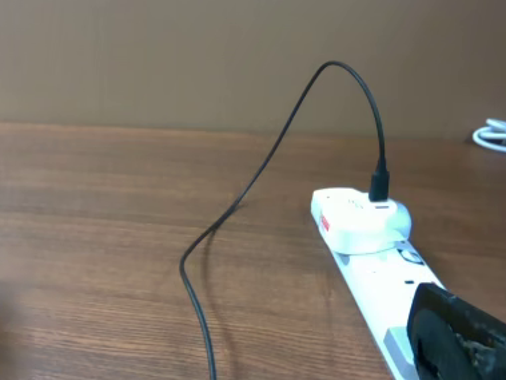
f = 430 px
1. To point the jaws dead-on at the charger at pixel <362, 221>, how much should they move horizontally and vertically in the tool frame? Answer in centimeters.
right by 12.7 centimeters and down by 12.9 centimeters
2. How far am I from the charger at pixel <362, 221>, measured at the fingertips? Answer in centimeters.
28.3 centimeters
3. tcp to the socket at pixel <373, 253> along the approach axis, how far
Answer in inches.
8.3 inches
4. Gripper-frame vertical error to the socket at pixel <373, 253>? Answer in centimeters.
down by 15.5 centimeters
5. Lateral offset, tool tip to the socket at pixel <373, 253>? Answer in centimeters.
right by 13.8 centimeters
